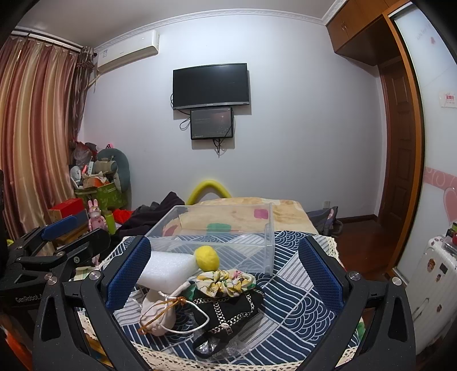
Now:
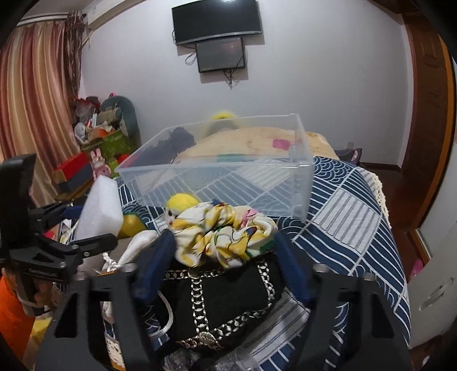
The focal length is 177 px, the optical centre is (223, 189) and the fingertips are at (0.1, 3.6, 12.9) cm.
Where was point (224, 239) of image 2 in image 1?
[230, 284]
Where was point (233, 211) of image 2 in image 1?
[227, 272]
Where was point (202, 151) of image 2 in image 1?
[194, 219]
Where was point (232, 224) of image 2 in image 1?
[228, 278]
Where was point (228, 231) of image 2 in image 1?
[230, 280]
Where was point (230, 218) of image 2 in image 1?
[226, 276]
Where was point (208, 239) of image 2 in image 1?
[219, 284]
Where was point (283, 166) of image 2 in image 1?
[257, 246]
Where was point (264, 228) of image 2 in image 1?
[247, 278]
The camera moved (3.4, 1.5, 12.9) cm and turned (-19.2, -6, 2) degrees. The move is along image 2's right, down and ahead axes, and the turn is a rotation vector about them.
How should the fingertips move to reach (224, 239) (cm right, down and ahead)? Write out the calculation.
Match in image 1: (230, 284)
Lens distortion: too large to triangulate
Depth ≈ 10.7 cm
Right of the camera = (x - centre x) · depth / focal length = (224 - 223) · 10.7 / 177 = 0.1 cm
Down from the camera = (y - centre y) · depth / focal length = (239 - 189) · 10.7 / 177 = 3.0 cm
From the fingertips = (right, down, depth) - fingertips = (0.1, 3.0, 10.7) - (0.1, 3.6, 12.9) = (0.0, -0.6, -2.2) cm
Would the fingertips close on that exact spot? maybe
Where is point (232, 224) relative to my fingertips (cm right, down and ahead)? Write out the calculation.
Match in image 1: (228, 278)
Lens distortion: too large to triangulate
Depth ≈ 12.3 cm
Right of the camera = (x - centre x) · depth / focal length = (232 - 223) · 12.3 / 177 = 0.6 cm
Down from the camera = (y - centre y) · depth / focal length = (224 - 189) · 12.3 / 177 = 2.4 cm
From the fingertips = (right, down, depth) - fingertips = (0.6, 2.4, 12.3) - (0.1, 3.6, 12.9) = (0.5, -1.2, -0.6) cm
Would the fingertips close on that exact spot? maybe
